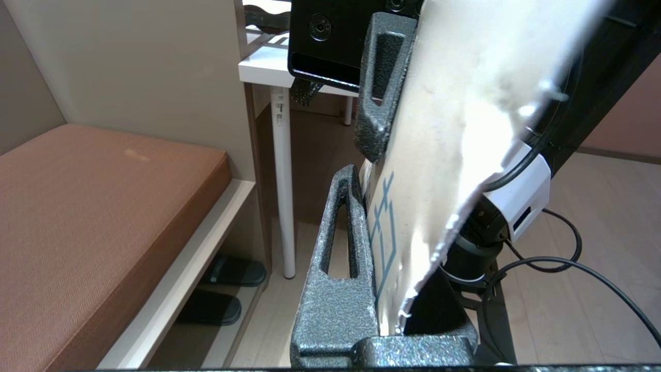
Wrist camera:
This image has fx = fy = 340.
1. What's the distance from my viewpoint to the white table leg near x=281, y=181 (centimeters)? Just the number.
83.8
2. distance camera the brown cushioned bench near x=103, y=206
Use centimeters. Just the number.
59.2
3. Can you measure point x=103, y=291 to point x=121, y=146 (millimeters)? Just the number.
397
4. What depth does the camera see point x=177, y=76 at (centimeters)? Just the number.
68.7
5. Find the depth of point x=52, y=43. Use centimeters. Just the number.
70.1
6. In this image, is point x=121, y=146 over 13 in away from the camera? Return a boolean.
True
